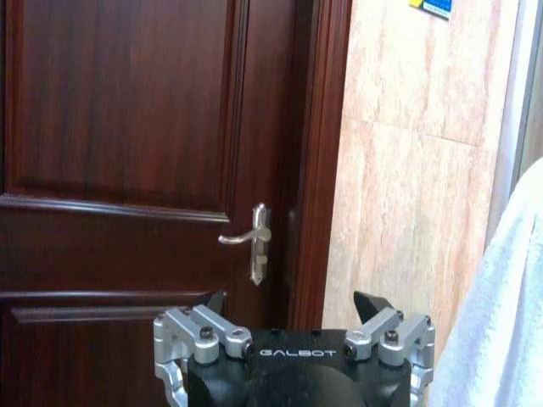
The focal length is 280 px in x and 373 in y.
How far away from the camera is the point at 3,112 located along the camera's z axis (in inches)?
19.44

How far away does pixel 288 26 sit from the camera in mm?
636

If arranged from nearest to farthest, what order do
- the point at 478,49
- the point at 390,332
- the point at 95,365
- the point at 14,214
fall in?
the point at 390,332
the point at 14,214
the point at 95,365
the point at 478,49

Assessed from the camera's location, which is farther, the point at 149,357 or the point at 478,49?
the point at 478,49

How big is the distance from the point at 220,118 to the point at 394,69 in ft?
1.310

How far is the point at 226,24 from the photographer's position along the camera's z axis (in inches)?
23.55

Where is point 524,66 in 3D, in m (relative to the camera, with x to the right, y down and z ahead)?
(0.635, -0.264, 0.713)

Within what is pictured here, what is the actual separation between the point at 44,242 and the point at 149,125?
25.8cm

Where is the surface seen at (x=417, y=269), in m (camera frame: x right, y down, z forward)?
(0.350, 0.122, 0.685)

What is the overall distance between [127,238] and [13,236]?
190mm

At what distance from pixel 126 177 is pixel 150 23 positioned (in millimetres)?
238

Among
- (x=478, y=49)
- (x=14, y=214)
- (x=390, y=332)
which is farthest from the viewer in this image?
(x=478, y=49)

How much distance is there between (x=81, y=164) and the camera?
1.753 ft

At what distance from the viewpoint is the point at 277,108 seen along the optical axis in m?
0.647

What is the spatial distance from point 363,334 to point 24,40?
669 millimetres

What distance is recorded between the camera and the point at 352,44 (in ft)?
1.925

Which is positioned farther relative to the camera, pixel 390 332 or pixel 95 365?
pixel 95 365

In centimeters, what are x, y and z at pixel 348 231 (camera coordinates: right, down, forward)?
(15.8, 4.6, 61.5)

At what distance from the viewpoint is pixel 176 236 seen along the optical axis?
23.52 inches

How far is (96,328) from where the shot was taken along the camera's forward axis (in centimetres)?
56.2

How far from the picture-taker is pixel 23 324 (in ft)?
1.719

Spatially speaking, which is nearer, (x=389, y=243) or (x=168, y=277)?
(x=168, y=277)

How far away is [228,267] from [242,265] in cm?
3.2
